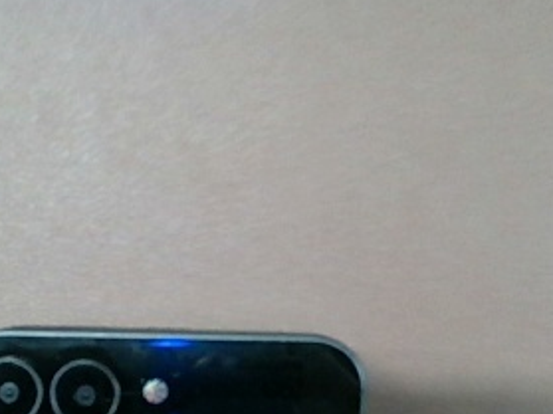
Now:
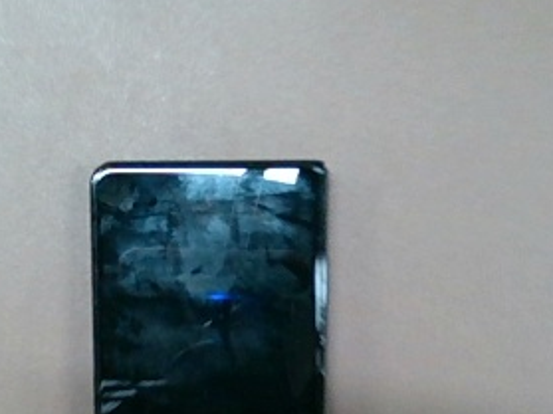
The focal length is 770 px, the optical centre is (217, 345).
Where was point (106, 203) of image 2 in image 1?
moved
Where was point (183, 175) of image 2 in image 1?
moved
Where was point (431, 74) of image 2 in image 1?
[470, 19]
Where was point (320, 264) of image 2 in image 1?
moved
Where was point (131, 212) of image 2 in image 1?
moved
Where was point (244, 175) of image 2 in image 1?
moved
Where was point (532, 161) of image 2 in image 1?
out of view
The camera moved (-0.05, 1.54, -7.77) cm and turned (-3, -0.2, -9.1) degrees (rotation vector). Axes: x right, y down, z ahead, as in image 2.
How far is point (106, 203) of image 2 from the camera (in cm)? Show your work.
Match in image 1: it moved, so can't triangulate
Estimated depth ~ 22.3 cm
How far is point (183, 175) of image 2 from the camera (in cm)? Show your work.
Match in image 1: it moved, so can't triangulate
Estimated depth ~ 22.2 cm
